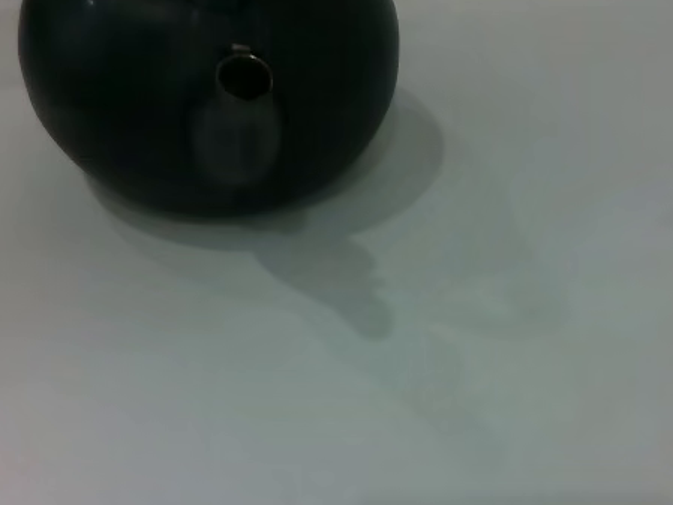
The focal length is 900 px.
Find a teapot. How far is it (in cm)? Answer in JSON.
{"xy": [297, 77], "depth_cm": 27.7}
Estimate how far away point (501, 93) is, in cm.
38.8
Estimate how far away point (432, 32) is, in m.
0.425
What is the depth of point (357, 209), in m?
0.333
